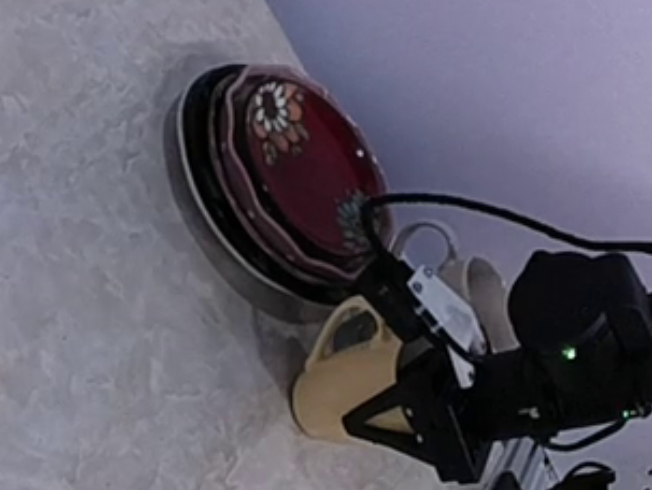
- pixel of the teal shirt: Not found
